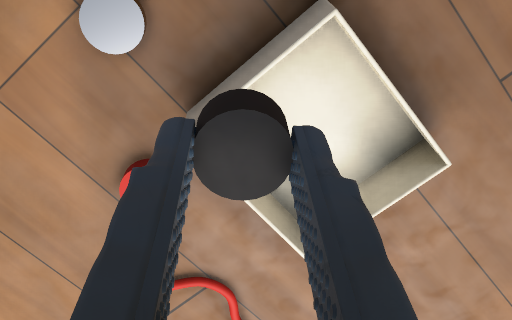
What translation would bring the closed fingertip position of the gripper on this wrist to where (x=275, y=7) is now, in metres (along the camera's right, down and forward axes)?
(0.017, -0.091, 0.132)

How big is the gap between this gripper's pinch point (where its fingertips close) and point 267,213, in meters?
0.165

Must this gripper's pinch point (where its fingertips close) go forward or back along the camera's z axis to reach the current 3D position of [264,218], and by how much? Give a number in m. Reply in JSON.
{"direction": "forward", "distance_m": 0.152}

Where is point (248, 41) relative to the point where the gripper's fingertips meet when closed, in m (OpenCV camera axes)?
(0.000, -0.072, 0.141)

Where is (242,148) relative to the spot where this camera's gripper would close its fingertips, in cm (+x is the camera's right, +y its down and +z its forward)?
(0.0, 0.2, -1.3)

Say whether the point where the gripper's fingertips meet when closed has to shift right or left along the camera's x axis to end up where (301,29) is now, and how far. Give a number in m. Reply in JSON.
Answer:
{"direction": "right", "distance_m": 0.031}

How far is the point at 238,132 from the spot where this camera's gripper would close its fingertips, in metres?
0.016

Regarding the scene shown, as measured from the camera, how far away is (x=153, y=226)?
0.104 m

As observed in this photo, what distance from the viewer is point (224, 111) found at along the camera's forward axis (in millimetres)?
150

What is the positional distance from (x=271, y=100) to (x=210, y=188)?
3.8 centimetres

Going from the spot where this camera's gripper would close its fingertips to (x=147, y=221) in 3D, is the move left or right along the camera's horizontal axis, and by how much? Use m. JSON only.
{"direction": "left", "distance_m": 0.019}

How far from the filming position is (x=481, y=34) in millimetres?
313

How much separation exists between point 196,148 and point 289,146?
0.100 feet

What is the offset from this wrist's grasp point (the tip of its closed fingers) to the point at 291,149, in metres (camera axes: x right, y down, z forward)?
(0.017, 0.003, -0.012)

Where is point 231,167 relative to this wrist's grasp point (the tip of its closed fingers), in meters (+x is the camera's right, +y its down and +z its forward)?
(-0.003, 0.009, -0.010)

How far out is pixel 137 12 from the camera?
11.44 inches

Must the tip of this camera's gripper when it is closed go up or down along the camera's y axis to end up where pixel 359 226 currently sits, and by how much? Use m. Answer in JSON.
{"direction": "down", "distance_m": 0.022}

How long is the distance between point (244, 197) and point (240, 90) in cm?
3.7

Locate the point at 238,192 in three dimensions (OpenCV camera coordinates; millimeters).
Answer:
(-6, 11, 163)

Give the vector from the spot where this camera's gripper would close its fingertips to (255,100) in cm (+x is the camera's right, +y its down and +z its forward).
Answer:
(0.5, -1.4, -1.0)
